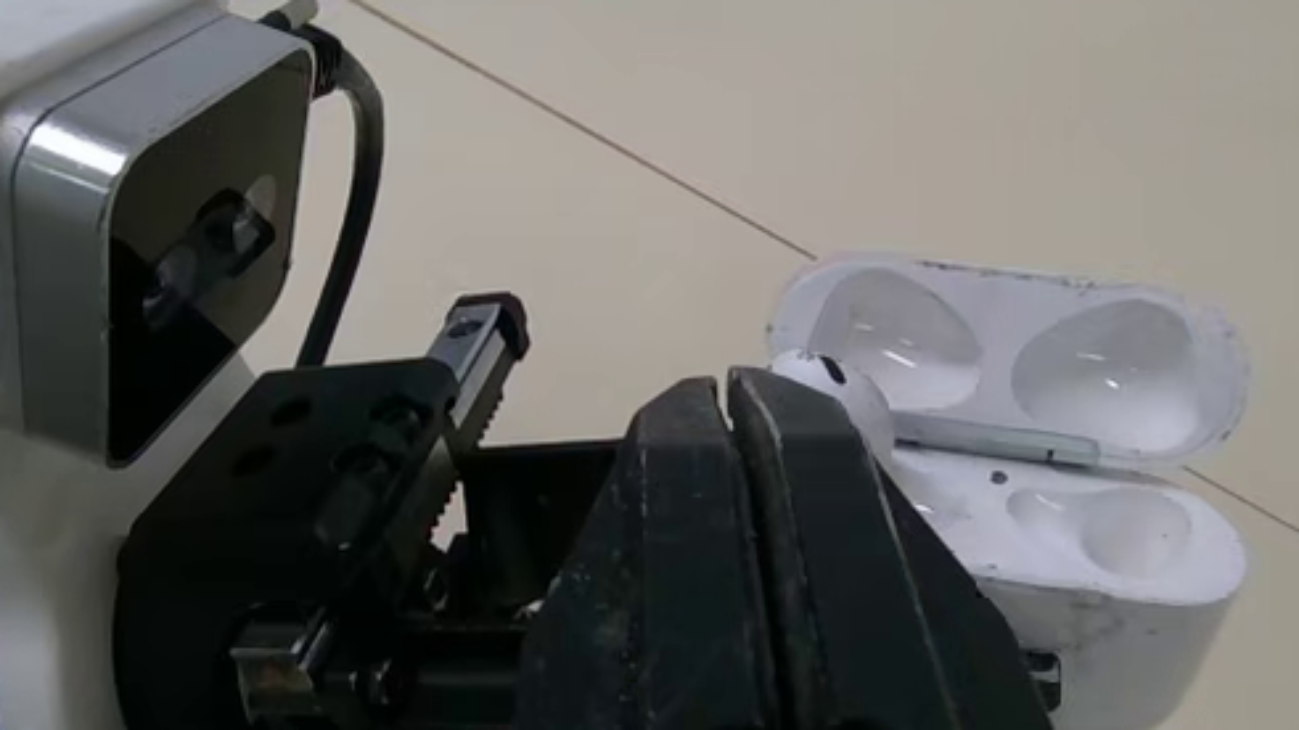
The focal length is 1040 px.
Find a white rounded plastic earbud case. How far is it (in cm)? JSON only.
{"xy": [1035, 392], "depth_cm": 10.8}
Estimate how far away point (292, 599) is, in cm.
11.4
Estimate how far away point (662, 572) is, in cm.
6.5
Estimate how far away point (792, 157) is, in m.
0.418
